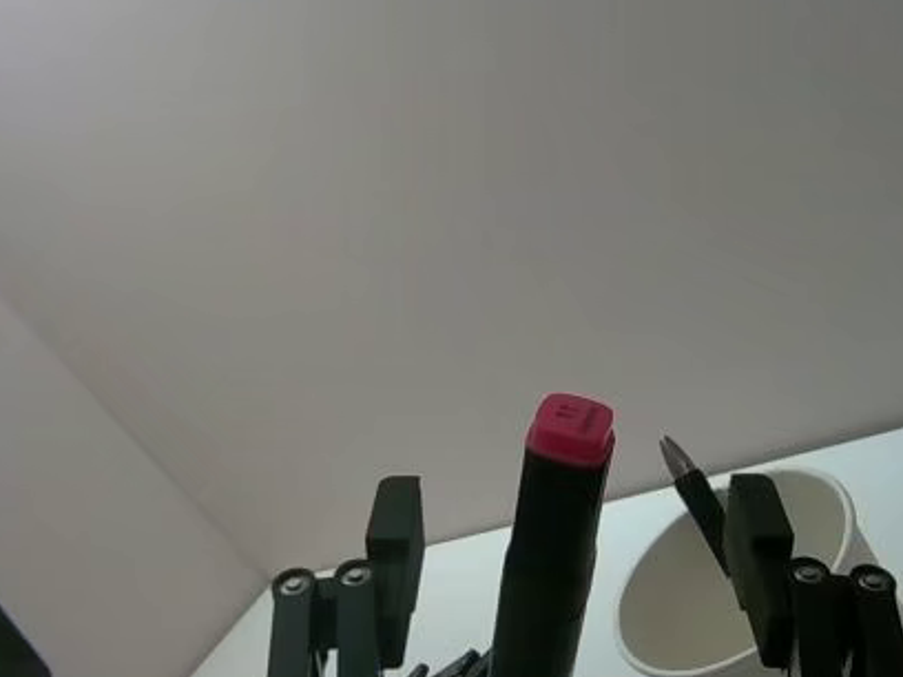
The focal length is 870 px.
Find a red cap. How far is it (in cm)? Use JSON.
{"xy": [572, 430], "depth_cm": 14.5}
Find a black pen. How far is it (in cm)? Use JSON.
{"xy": [689, 485], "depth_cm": 31.8}
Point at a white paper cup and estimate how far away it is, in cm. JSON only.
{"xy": [680, 625], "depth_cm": 30.7}
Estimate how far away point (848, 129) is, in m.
0.406
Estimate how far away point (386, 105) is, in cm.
52.8
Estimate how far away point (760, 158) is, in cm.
43.5
